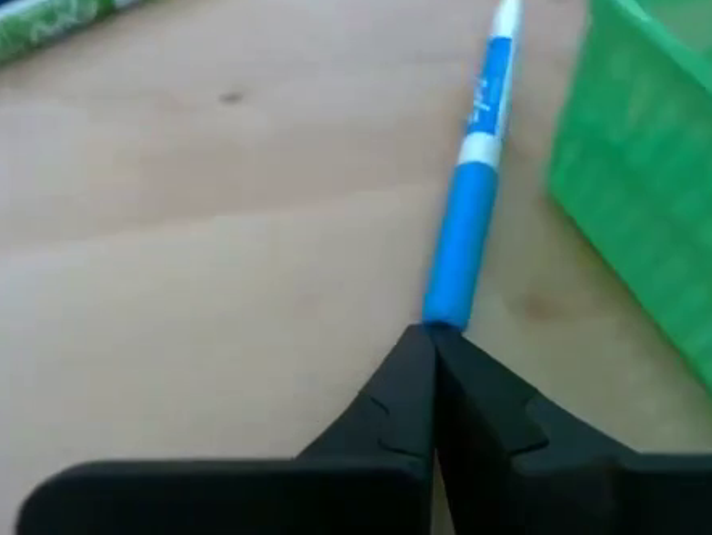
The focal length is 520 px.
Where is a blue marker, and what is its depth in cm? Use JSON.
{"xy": [476, 176], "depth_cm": 12.9}
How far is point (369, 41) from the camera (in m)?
0.161
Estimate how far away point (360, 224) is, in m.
0.125
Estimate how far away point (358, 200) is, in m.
0.128
